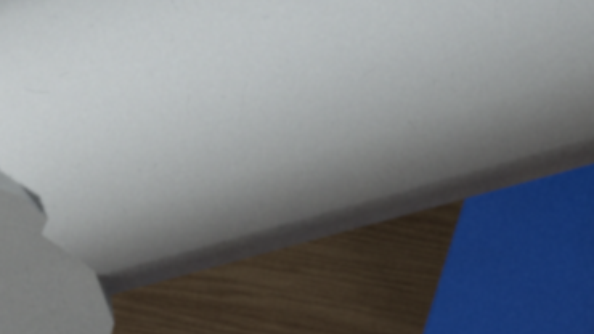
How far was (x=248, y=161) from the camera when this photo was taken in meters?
0.37

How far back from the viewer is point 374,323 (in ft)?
6.40

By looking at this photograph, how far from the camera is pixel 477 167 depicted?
361mm

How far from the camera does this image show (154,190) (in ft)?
1.25

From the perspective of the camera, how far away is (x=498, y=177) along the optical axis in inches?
14.55

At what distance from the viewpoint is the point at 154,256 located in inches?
15.59
